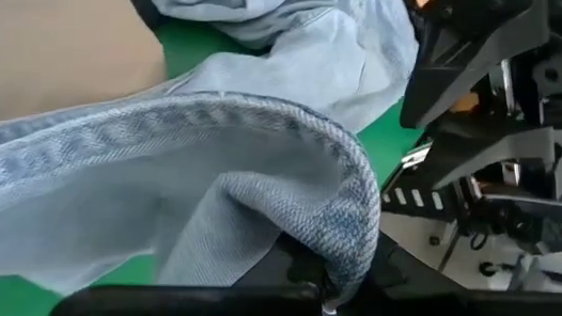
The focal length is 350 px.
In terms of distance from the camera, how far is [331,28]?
1.251 feet

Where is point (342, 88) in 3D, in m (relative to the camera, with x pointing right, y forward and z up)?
(0.075, 0.421, 0.085)

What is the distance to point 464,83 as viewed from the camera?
0.179m

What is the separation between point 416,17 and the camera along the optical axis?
58.8 cm

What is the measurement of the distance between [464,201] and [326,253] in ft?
2.541

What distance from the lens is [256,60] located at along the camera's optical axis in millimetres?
337

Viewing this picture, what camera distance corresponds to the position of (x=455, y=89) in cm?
17.9

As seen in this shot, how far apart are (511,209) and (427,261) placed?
79.98 inches

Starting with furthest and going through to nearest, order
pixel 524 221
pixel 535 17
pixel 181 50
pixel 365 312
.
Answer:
pixel 524 221 > pixel 181 50 > pixel 535 17 > pixel 365 312

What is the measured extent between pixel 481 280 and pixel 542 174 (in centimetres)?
341.9

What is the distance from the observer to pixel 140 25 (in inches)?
10.45

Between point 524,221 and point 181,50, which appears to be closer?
point 181,50

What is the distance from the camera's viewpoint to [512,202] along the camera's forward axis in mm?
706

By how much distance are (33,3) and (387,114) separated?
0.501m

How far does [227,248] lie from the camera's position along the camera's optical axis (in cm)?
11.0

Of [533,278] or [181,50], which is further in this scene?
[533,278]

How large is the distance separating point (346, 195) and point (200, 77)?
0.238 metres

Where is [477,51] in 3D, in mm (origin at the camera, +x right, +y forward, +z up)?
(101, 176, 55)

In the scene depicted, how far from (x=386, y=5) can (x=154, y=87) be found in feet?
1.401

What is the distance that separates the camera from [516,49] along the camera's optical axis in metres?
0.173

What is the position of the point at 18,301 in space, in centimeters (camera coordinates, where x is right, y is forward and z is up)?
(-18.6, 24.4, -10.2)

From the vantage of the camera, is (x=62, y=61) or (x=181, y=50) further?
(x=181, y=50)

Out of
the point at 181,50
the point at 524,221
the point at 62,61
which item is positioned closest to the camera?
the point at 62,61
